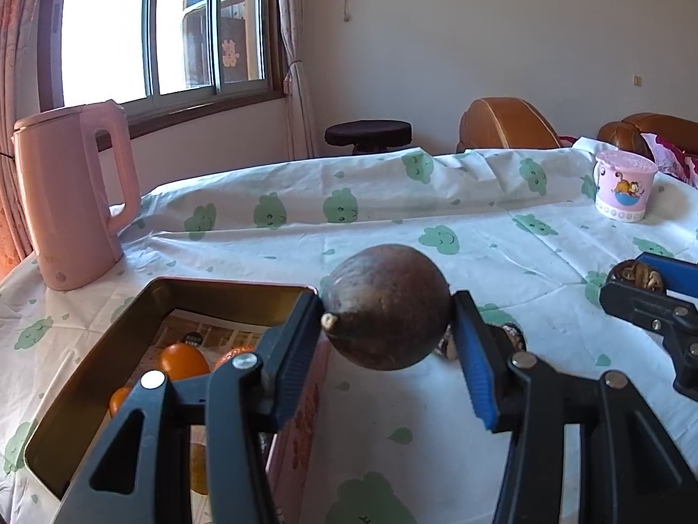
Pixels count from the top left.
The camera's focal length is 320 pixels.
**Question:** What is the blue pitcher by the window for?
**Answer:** The pitcher is pink, not blue.

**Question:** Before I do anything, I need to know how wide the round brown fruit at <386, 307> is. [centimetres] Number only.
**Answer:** 4.6

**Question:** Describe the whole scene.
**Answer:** A table covered with a white cloth with green patterns stands in a room with a window and curtains. On it are a pitcher with a handle, an open box holding orange items, and a small decorated cup, while black gripper jaws hold a round brown object in front. Behind the table are a dark round stool and brown leather-like seats.

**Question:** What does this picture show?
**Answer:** A gripper holds a round brown object above a cloth-covered table, beside an open box with orange items in it.

